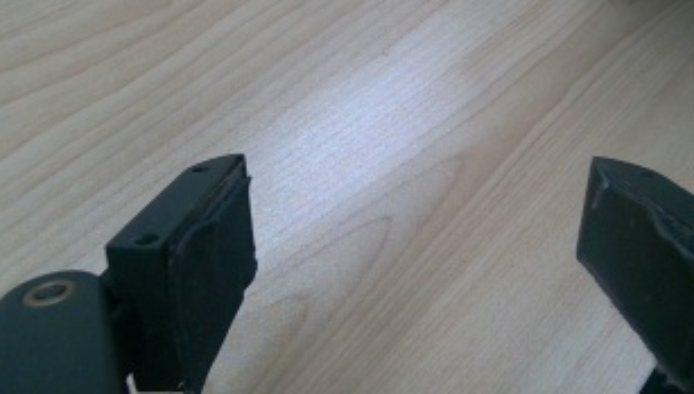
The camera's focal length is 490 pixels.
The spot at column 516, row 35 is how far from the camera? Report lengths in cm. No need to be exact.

It's 22 cm away.

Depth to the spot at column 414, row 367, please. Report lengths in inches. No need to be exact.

Close to 6 in.

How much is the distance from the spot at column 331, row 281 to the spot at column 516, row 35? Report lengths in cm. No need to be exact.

Just about 14 cm.

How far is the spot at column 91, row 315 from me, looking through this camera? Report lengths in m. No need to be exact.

The spot at column 91, row 315 sits about 0.07 m away.

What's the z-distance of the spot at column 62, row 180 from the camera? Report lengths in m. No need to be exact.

Close to 0.16 m.

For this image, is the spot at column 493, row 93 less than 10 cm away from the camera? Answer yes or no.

no

